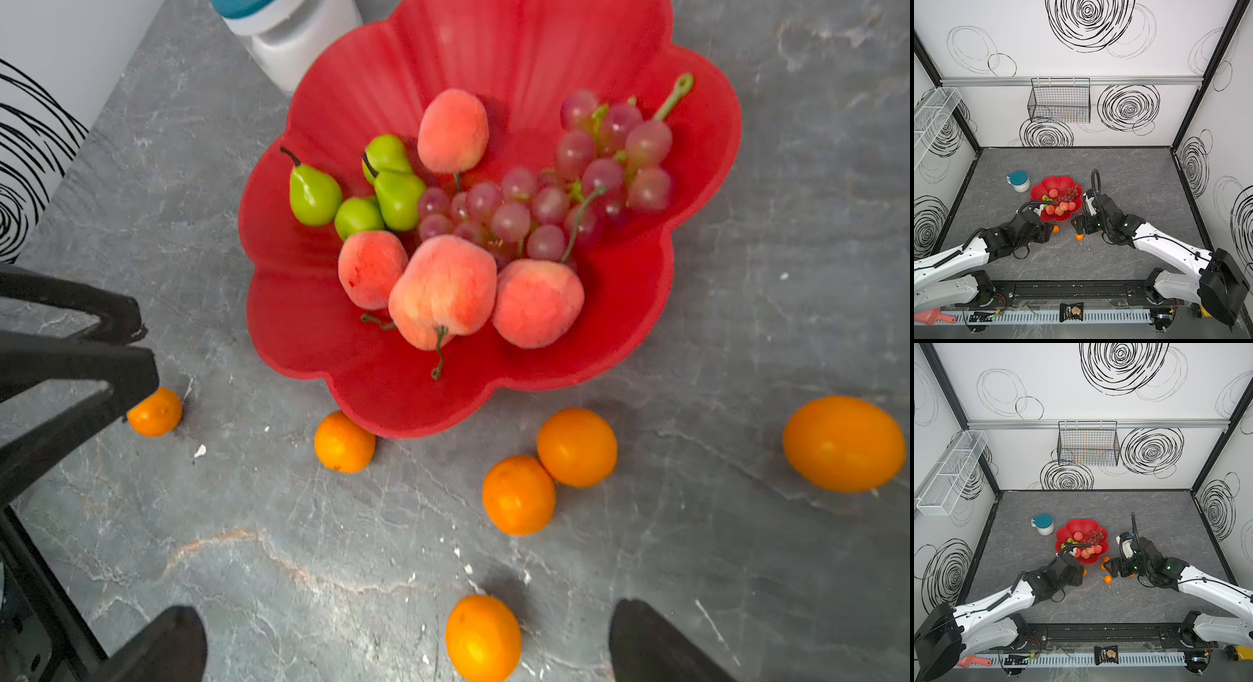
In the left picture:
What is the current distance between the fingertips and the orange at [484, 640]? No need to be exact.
11 cm.
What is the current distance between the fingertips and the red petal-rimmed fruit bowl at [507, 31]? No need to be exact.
29 cm.
